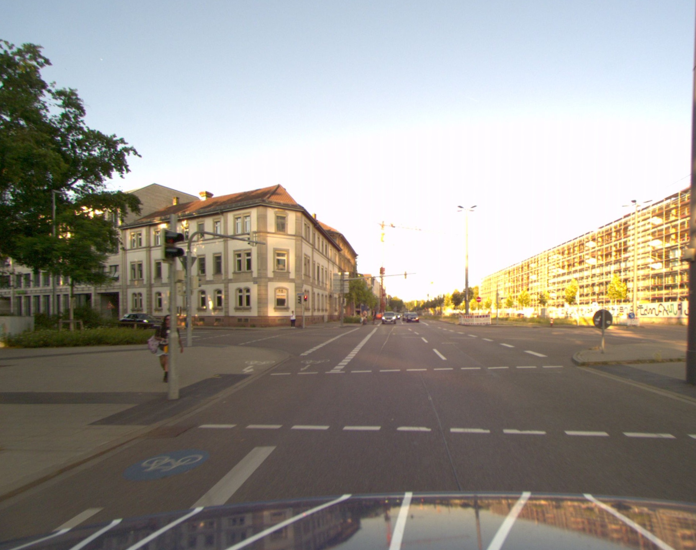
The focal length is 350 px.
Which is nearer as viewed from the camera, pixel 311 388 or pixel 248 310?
pixel 311 388

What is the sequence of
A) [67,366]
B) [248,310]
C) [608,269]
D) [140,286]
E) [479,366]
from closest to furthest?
[479,366]
[67,366]
[248,310]
[140,286]
[608,269]

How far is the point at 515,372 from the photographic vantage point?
26.6ft

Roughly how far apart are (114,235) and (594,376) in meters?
28.9

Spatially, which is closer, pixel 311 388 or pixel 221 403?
pixel 221 403

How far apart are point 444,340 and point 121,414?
14.3 meters

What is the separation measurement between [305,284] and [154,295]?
64.5 ft

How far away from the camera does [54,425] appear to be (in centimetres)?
596

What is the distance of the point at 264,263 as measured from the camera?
36.5 meters

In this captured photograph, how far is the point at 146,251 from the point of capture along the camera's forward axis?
47178mm

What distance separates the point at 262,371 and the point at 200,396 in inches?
113

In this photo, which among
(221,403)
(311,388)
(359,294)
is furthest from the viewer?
(359,294)

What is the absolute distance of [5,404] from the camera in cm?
731

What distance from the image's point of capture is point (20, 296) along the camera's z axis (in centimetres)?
6589

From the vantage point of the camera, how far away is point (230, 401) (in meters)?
7.30

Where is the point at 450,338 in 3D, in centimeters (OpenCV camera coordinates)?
(593, 361, 1905)

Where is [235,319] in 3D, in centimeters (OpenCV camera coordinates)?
(-1114, 473, 3808)

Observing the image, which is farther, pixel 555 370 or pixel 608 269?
pixel 608 269

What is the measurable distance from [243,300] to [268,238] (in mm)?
6766

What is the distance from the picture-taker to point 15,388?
28.9ft

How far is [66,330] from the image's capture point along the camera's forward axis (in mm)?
20155

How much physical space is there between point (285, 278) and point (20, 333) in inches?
803

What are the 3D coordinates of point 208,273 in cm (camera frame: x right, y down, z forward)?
(-1521, 9, 4326)
